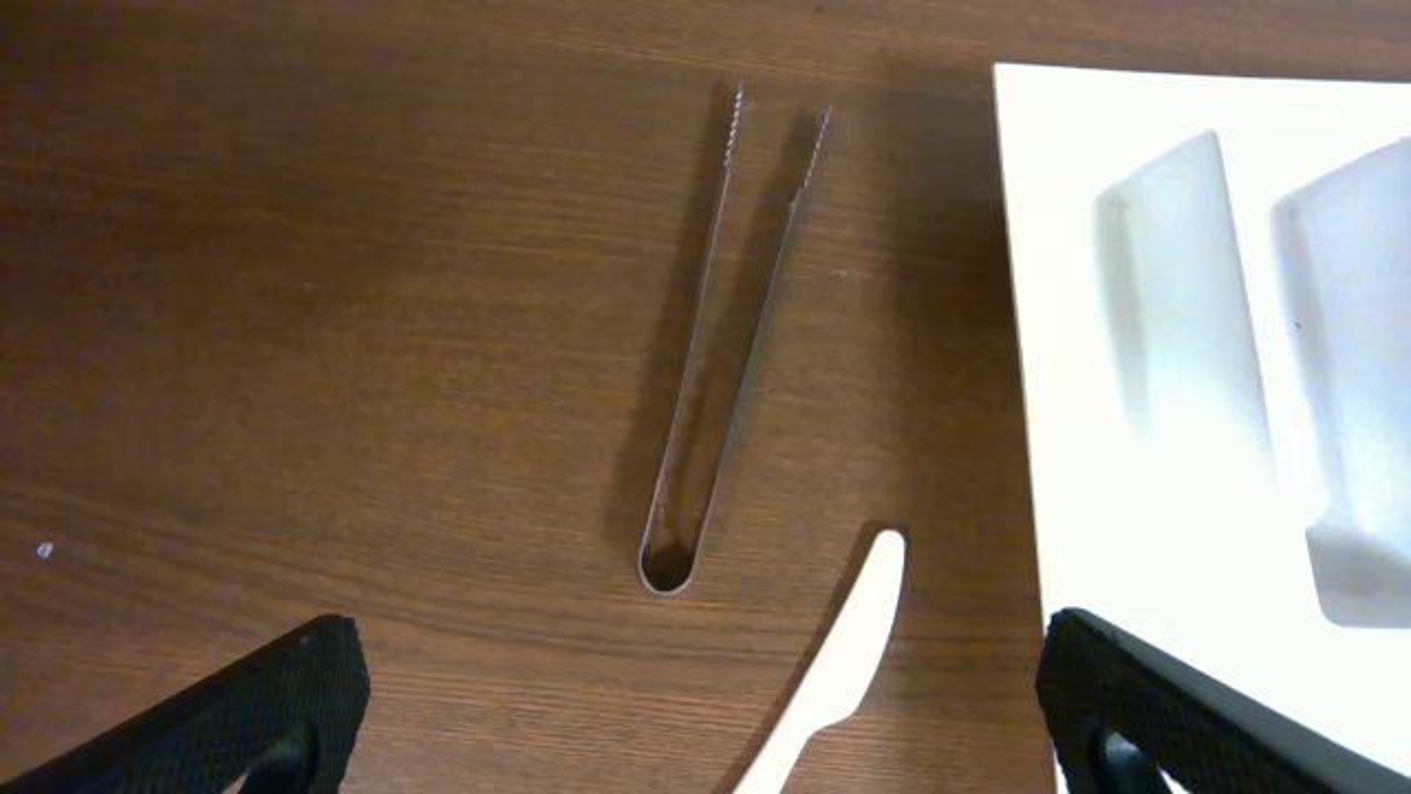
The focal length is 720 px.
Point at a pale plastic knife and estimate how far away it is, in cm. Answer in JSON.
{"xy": [825, 702], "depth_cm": 27.2}
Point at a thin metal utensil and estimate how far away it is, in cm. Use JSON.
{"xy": [664, 559], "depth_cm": 28.5}
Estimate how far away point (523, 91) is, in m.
0.339
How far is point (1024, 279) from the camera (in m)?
0.268
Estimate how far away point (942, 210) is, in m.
0.330
